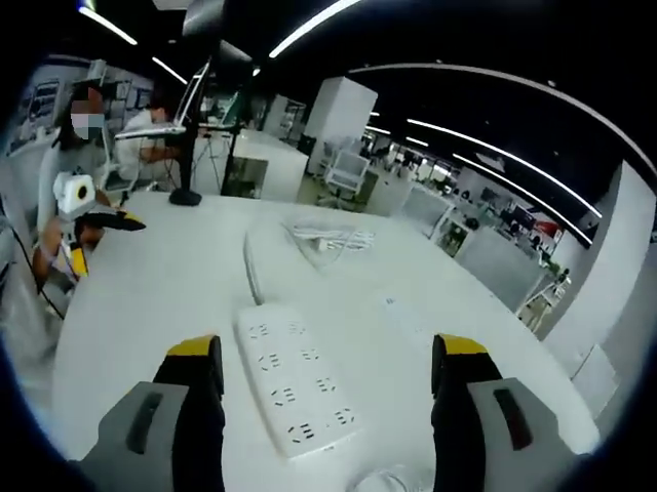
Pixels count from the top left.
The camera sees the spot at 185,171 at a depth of 0.780 m.
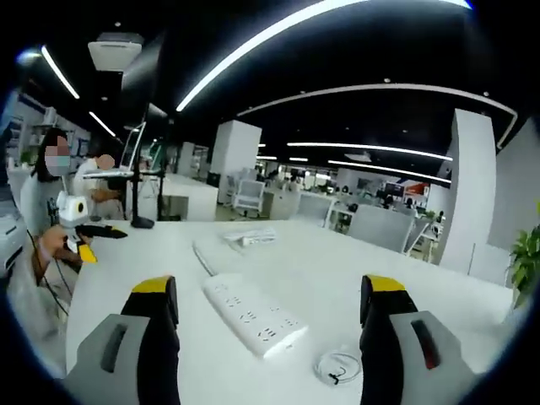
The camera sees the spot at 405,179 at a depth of 3.605 m.
